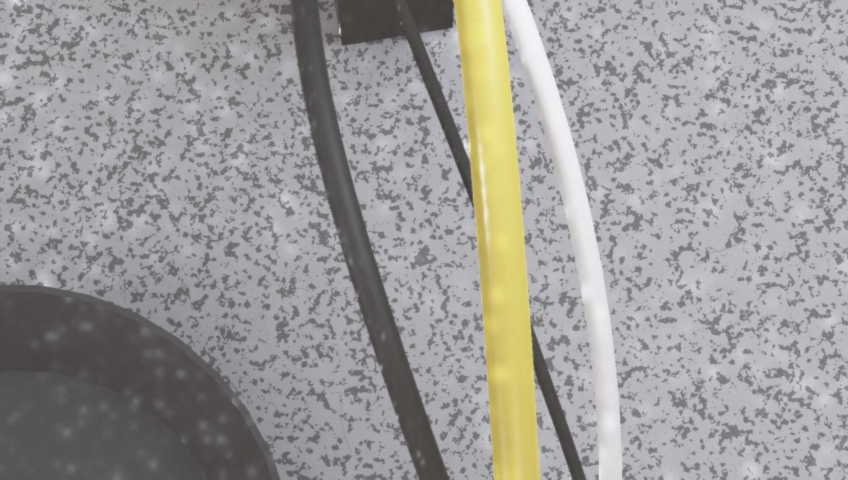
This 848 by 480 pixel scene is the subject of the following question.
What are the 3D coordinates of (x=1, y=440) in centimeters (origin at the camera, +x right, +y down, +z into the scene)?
(-17.8, 8.4, 92.2)

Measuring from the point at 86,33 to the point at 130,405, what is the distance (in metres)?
0.173

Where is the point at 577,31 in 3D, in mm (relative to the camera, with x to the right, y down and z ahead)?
(69, -93, 980)

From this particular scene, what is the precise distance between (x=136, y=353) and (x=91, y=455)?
0.164 ft

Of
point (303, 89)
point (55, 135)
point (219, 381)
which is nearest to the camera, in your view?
point (303, 89)

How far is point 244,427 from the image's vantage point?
2.904ft

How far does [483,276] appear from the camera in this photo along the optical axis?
632mm

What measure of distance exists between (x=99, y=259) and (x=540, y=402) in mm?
200

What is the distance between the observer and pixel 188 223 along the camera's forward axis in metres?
0.954

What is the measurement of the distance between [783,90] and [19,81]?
0.339 m

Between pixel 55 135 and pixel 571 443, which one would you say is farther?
pixel 55 135

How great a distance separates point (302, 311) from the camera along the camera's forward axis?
3.093 feet

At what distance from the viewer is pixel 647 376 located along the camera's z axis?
93.5cm

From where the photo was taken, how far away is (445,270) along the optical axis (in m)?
0.948

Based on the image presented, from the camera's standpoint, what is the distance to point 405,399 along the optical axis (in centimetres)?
66.7

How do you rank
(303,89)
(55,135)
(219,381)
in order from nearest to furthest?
(303,89)
(219,381)
(55,135)

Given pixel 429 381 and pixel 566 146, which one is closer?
pixel 566 146

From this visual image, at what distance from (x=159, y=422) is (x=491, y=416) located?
31.2 cm

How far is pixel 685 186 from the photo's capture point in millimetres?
959

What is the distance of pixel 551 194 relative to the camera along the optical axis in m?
0.958

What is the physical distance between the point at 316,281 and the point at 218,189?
6.0 centimetres

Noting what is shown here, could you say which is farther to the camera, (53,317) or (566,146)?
(53,317)

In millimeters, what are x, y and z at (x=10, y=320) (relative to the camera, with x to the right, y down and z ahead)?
(-172, 33, 910)
